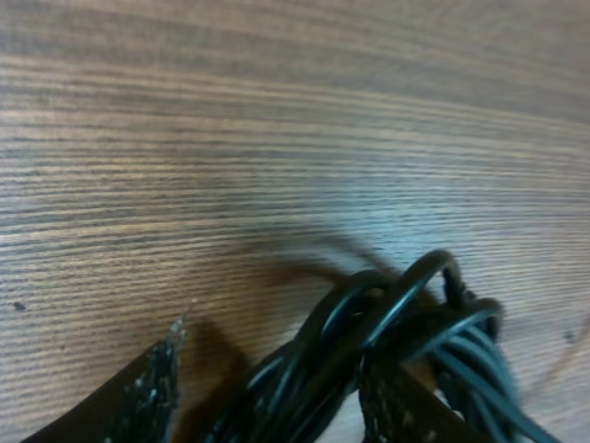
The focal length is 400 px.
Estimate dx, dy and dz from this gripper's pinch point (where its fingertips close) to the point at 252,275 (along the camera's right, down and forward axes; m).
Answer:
(-0.008, -0.017, 0.031)

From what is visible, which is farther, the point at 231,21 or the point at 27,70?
the point at 231,21

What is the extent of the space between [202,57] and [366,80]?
0.197 feet

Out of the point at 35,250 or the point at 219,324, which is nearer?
the point at 35,250

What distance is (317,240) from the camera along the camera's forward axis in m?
0.137

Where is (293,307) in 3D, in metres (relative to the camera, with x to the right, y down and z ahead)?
(-0.001, 0.029, 0.133)

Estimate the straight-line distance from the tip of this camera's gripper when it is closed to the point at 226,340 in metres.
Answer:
0.032

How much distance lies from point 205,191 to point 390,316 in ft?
0.208

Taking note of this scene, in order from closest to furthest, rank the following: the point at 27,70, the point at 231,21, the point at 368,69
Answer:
the point at 27,70, the point at 231,21, the point at 368,69

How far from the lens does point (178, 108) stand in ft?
0.375

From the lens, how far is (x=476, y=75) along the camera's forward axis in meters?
0.171

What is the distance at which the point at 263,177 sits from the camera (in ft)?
0.417

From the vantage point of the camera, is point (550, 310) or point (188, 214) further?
point (550, 310)

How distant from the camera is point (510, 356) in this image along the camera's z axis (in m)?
0.186

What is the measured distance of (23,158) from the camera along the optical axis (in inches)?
3.80

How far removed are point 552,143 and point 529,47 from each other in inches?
1.81

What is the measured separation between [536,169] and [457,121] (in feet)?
0.180

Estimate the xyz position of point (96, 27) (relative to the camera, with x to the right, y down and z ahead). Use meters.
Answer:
(-0.053, -0.052, 0.104)

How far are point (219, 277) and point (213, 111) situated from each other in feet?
0.165

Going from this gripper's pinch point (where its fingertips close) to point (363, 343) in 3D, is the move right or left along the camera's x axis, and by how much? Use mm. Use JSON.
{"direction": "right", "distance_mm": 23}

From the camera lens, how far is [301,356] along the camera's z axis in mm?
105

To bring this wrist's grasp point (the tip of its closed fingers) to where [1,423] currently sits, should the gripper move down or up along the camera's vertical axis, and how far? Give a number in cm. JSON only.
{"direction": "down", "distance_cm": 1.7}

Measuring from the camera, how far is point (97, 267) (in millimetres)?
105

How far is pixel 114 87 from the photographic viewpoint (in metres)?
0.106

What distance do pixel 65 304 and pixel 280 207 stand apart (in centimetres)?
6.8

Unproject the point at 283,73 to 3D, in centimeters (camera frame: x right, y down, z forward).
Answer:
(-0.4, -4.8, 12.9)

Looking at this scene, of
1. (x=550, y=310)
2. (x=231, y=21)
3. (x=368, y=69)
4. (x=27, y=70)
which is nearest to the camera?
(x=27, y=70)
